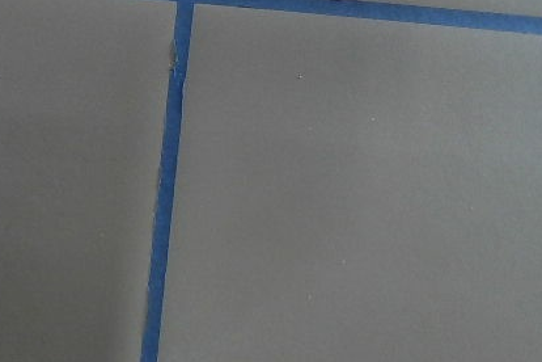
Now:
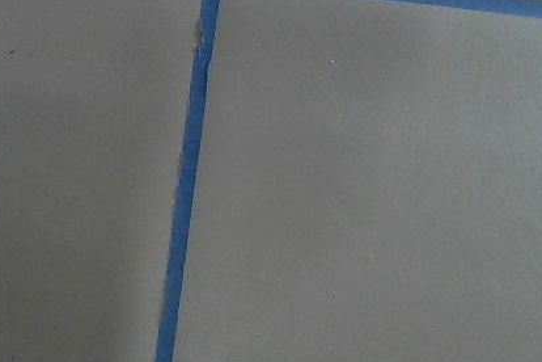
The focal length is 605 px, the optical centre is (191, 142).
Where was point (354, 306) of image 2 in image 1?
[329, 311]
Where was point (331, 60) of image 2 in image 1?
[300, 76]
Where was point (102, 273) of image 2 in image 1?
[87, 286]
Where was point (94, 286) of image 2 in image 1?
[79, 299]
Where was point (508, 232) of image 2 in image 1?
[475, 236]
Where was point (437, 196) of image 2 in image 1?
[406, 202]
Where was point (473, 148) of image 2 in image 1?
[438, 156]
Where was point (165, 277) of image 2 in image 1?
[147, 288]
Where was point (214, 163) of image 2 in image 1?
[191, 177]
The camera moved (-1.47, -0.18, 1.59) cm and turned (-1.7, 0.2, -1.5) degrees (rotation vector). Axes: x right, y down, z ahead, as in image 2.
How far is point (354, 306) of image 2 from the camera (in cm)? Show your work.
Same point in image 1: (329, 311)
Lens distortion: small
Corrected for the turn = (329, 311) rotated by (1.7, -0.2, 1.5) degrees = (322, 295)
Shift in x = 322 - 354 = -32 px
Pixels from centre = 322 - 191 = 131 px
Depth = (focal length * move right - pixels from centre * move ahead) / shift = (605 * (-1.47) - 131 * 1.59) / (-32) = (-889.35 - 208.29) / (-32) = -1097.64 / (-32) = 34.3 cm
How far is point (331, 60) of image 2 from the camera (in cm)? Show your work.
Same point in image 1: (300, 76)
Lens distortion: small
Corrected for the turn = (300, 76) rotated by (1.7, -0.2, 1.5) degrees = (300, 61)
Shift in x = 300 - 331 = -31 px
Pixels from centre = 300 - 191 = 109 px
Depth = (focal length * move right - pixels from centre * move ahead) / shift = (605 * (-1.47) - 109 * 1.59) / (-31) = (-889.35 - 173.31) / (-31) = -1062.66 / (-31) = 34.3 cm
